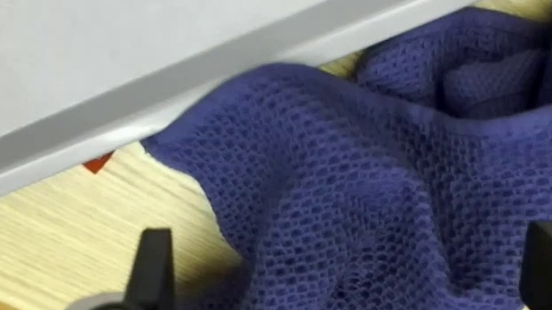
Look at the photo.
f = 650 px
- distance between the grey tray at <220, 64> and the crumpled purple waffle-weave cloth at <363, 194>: 3.1 inches
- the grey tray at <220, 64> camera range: 10.6 inches
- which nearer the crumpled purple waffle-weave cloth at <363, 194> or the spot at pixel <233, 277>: the crumpled purple waffle-weave cloth at <363, 194>
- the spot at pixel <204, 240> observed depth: 12.5 inches
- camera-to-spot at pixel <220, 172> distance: 10.8 inches
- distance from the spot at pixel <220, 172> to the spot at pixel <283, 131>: 1.5 inches
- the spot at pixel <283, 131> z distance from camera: 10.1 inches
